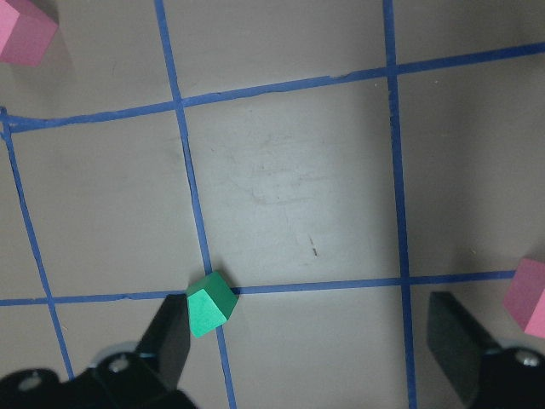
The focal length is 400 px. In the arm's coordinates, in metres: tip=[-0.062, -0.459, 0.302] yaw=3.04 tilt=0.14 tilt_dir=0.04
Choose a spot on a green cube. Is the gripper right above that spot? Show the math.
Green cube: at (210, 298)
Spot straight below the gripper: (332, 177)
Offset right in the image: about -0.135 m
Offset up in the image: about -0.132 m
Image right, in the arm's axes = (cos(yaw), sin(yaw)) = (cos(3.04), sin(3.04)) = (-0.995, 0.101)
Image up, in the arm's axes = (-sin(yaw), cos(yaw)) = (-0.101, -0.995)
Move = offset right * image right + offset up * image up = -0.135 * (-0.995, 0.101) + (-0.132) * (-0.101, -0.995) = (0.148, 0.118) m
New position = tip + move = (-0.062, -0.459) + (0.148, 0.118) = (0.086, -0.341) m
Length of the move = sqrt(0.148^2 + 0.118^2) = 0.189 m
Lined up (within 0.02 m)? 0.189 >= 0.02, so no
